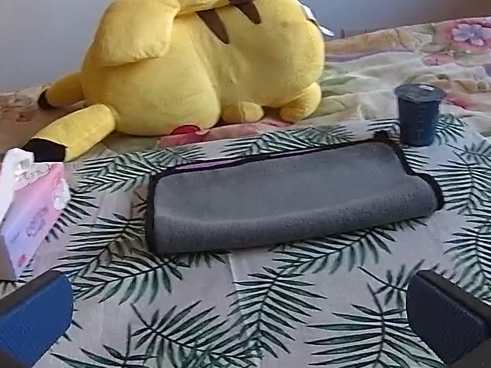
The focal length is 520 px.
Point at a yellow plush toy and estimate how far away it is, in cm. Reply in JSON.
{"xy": [201, 56], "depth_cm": 77.7}
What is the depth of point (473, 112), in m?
0.770
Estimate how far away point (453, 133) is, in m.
0.673
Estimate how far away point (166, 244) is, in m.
0.467
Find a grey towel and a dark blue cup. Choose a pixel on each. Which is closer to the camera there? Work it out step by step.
Grey towel: pixel (255, 202), depth ≈ 53.6 cm
Dark blue cup: pixel (418, 101), depth ≈ 61.7 cm
Comparison: 53.6 < 61.7
Answer: grey towel
